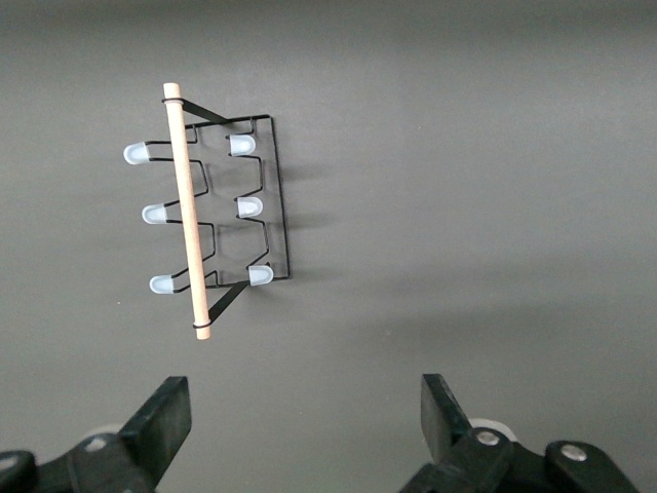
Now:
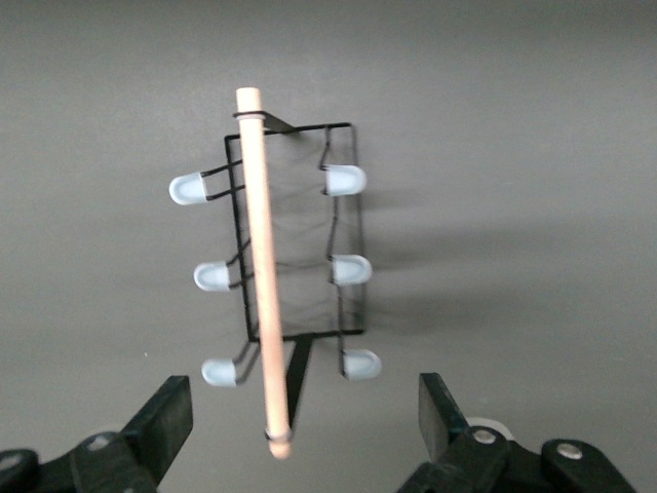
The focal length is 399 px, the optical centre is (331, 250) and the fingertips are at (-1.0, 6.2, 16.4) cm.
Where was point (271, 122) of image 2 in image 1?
[210, 116]
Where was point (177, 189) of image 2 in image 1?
[128, 154]
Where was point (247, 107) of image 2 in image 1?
[171, 95]
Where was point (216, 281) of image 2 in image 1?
[157, 216]
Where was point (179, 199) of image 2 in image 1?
[130, 161]
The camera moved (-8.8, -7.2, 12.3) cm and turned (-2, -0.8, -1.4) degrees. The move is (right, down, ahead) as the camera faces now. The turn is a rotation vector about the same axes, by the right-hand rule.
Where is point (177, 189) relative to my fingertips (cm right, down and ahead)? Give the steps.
Match in image 1: (128, 154)
Lens distortion: small
Corrected for the turn = (128, 154) rotated by (2, 0.8, 1.4) degrees = (136, 135)
Parallax in y = 135 - 189 = -54 px
Pixels from centre = 135 - 250 = -115 px
Depth = (focal length * move down - pixels from centre * move ahead) / parallax = (399 * (-7.2) - (-115) * 12.3) / (-54) = (-2872.8 - (-1414.5)) / (-54) = -1458.3 / (-54) = 27.0 cm
Right of the camera = (x - centre x) * depth / focal length = (177 - 331) * 27.0 / 399 = -10.4 cm
Down from the camera = (y - centre y) * depth / focal length = (189 - 250) * 27.0 / 399 = -4.1 cm
Offset = (right, down, depth) - fingertips = (-10.4, -4.1, 27.0) - (-1.0, 6.2, 16.4) = (-9.4, -10.3, 10.6) cm
Between the fingers? no
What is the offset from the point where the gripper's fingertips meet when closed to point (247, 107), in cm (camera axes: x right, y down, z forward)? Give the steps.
Match in image 1: (171, 95)
Lens distortion: small
Corrected for the turn = (171, 95) rotated by (2, 0.8, 1.4) degrees = (179, 76)
Parallax in x = 179 - 247 = -68 px
Pixels from centre = 179 - 331 = -152 px
Depth = (focal length * move right - pixels from centre * move ahead) / parallax = (399 * (-8.8) - (-152) * 12.3) / (-68) = (-3511.2 - (-1869.6)) / (-68) = -1641.6 / (-68) = 24.1 cm
Right of the camera = (x - centre x) * depth / focal length = (247 - 331) * 24.1 / 399 = -5.1 cm
Down from the camera = (y - centre y) * depth / focal length = (107 - 250) * 24.1 / 399 = -8.6 cm
Offset = (right, down, depth) - fingertips = (-5.1, -8.6, 24.1) - (-1.0, 6.2, 16.4) = (-4.1, -14.8, 7.7) cm
Between the fingers? no
